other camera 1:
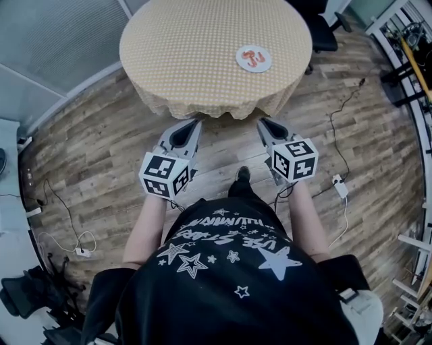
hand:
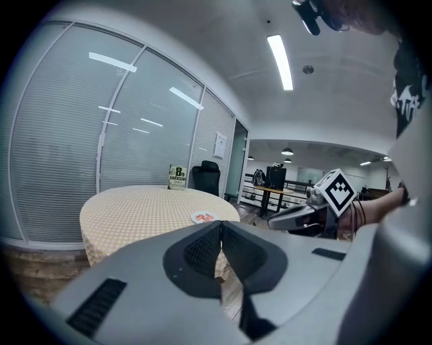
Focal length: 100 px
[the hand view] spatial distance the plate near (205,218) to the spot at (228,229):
18.6 inches
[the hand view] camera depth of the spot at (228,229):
3.6 inches
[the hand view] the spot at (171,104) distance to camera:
43.3 inches
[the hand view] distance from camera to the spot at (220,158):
82.6 inches
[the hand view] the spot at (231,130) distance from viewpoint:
89.1 inches
